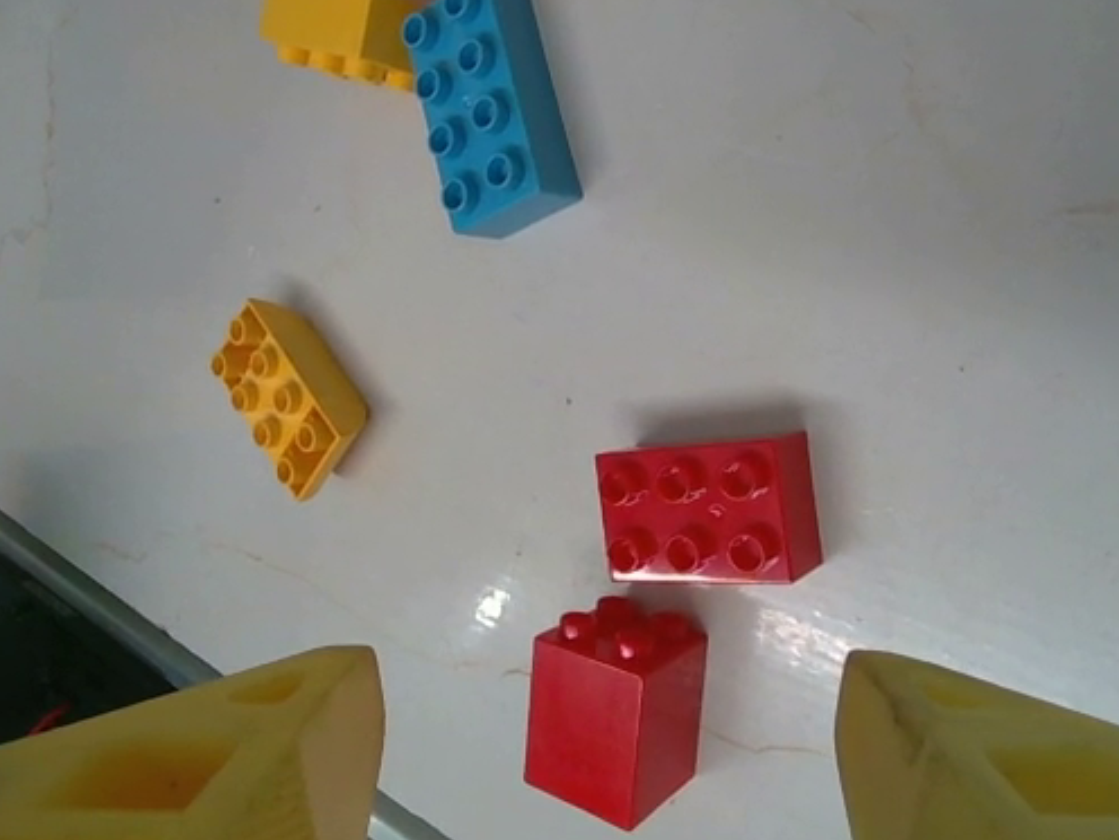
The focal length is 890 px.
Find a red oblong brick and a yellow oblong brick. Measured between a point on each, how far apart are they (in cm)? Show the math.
Red oblong brick: at (709, 506), depth ~ 20.0 cm
Yellow oblong brick: at (289, 398), depth ~ 27.9 cm
Difference in the image plane ~ 12.4 cm
Depth difference = 27.9 - 20.0 = 7.9 cm
Straight-line distance = sqrt(difference in the image plane**2 + depth difference**2) = sqrt(12.4**2 + 7.9**2) = 14.7 cm
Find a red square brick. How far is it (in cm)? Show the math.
Pixel: (614, 714)
Edge pixels: (605, 821), (624, 596)
Size in the image = sqrt((624 - 605)**2 + (821 - 596)**2) = 226 px
Physical size ~ 5.3 cm
Distance from the camera = focal length * physical size / size in the image = 890 * 5.3 / 226 = 20.9 cm
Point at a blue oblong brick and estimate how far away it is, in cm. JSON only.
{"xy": [490, 105], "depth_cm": 23.1}
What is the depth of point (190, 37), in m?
0.339
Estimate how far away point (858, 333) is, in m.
0.199
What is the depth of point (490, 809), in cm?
26.8
